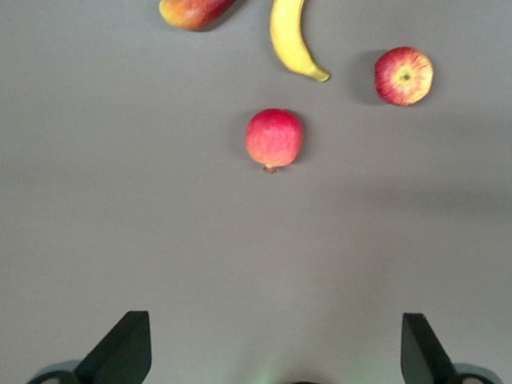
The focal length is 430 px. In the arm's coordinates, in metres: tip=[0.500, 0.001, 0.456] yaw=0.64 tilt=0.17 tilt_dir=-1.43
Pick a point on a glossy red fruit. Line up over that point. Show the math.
Glossy red fruit: pixel (275, 130)
Where the gripper would land: (321, 142)
Offset right in the image ≈ -0.057 m
Offset up in the image ≈ 0.025 m
Image right, in the arm's axes = (cos(yaw), sin(yaw)) = (cos(0.64), sin(0.64)) = (0.802, 0.597)
Image up, in the arm's axes = (-sin(yaw), cos(yaw)) = (-0.597, 0.802)
Move = offset right × image right + offset up × image up = -0.057 × (0.802, 0.597) + 0.025 × (-0.597, 0.802) = (-0.061, -0.014) m
New position = tip + move = (0.500, 0.001) + (-0.061, -0.014) = (0.439, -0.013) m
Length of the move = √((-0.061)² + (-0.014)²) = 0.063 m
Lined up before the move (within 0.02 m)? 0.063 ≥ 0.02, so no
